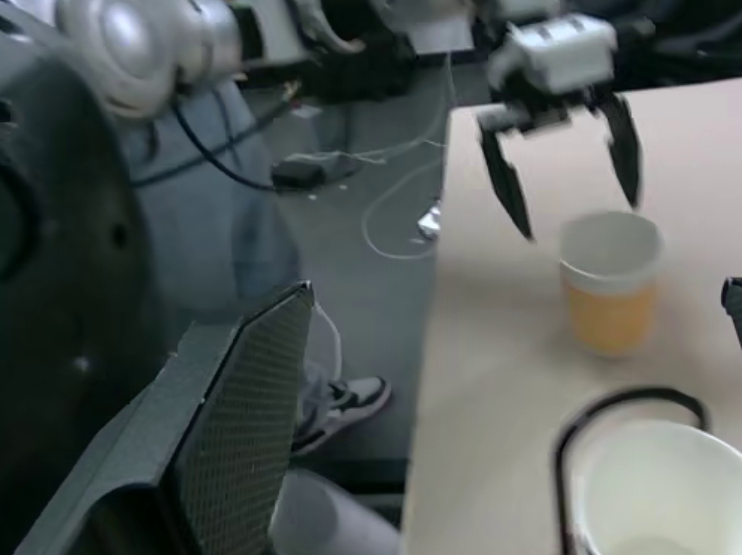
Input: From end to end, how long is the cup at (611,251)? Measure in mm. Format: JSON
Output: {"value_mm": 99}
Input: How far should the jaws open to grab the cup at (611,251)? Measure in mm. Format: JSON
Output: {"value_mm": 57}
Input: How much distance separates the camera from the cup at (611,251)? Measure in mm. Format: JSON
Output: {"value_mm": 404}
